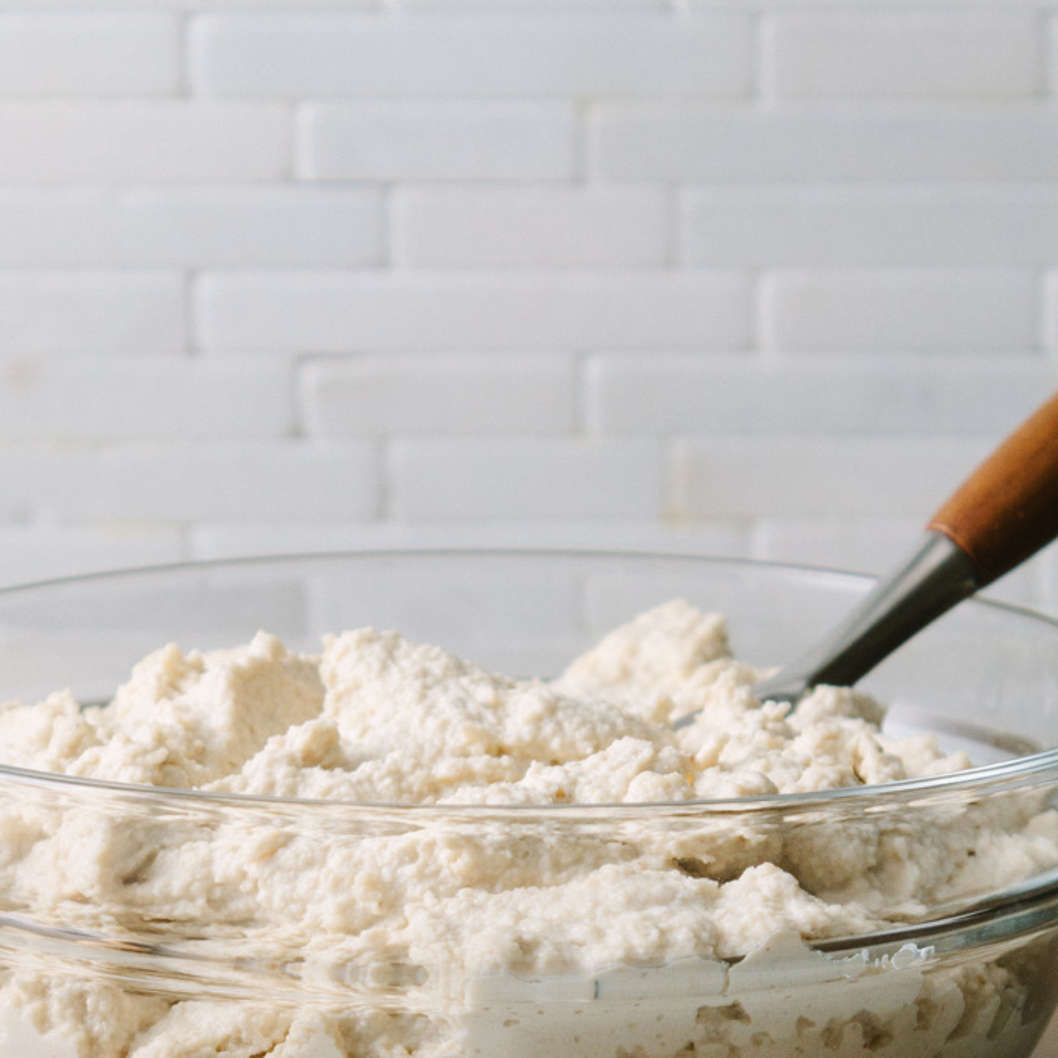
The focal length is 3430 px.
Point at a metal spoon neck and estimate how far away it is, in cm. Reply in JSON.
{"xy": [882, 619], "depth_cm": 54.6}
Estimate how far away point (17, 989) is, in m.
0.466
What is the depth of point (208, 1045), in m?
0.450
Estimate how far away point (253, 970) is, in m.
0.447
